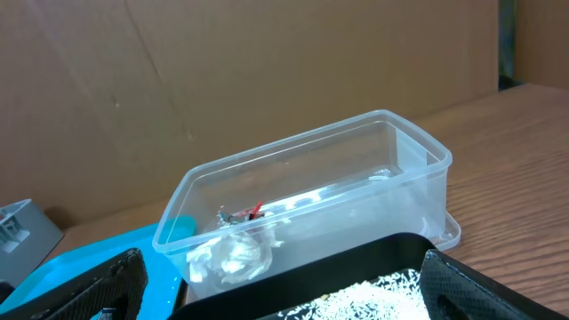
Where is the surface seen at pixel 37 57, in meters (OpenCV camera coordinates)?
(-0.441, -0.184, 0.516)

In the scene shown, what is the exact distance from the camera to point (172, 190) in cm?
65.4

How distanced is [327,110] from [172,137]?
0.33 metres

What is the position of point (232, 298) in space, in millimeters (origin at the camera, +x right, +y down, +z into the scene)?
(-49, 139, 287)

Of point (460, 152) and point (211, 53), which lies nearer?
point (460, 152)

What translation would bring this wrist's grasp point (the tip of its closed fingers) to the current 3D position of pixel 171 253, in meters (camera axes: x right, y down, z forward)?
(-0.112, 0.061, 0.195)

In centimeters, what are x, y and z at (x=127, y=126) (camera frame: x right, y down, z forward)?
(-31.4, -6.6, 58.4)

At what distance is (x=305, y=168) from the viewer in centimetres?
45.9

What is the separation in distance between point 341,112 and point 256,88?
0.614 feet

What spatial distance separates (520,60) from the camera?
2.012ft

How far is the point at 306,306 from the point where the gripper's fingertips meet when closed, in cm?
23.2

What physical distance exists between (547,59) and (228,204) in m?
0.67

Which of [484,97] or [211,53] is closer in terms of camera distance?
[211,53]

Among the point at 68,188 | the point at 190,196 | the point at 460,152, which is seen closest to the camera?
the point at 190,196

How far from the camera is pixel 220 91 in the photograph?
1.880 feet

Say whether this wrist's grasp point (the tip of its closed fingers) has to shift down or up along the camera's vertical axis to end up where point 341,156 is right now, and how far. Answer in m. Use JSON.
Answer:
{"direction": "up", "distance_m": 0.038}

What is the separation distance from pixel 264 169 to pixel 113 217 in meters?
0.41

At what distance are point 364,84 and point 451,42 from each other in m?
0.19

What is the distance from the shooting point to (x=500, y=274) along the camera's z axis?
0.866ft

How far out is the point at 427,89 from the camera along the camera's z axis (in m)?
0.61

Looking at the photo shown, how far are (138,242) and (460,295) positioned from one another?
0.54 m

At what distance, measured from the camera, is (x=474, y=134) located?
49.4 centimetres

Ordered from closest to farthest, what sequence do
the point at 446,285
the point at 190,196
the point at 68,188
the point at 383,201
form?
1. the point at 446,285
2. the point at 383,201
3. the point at 190,196
4. the point at 68,188

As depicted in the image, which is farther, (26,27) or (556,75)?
(556,75)

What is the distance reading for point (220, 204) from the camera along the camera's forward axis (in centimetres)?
47.1

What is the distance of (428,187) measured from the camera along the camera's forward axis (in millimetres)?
283

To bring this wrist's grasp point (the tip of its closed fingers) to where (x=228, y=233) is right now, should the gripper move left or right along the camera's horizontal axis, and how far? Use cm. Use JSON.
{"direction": "left", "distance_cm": 5.3}
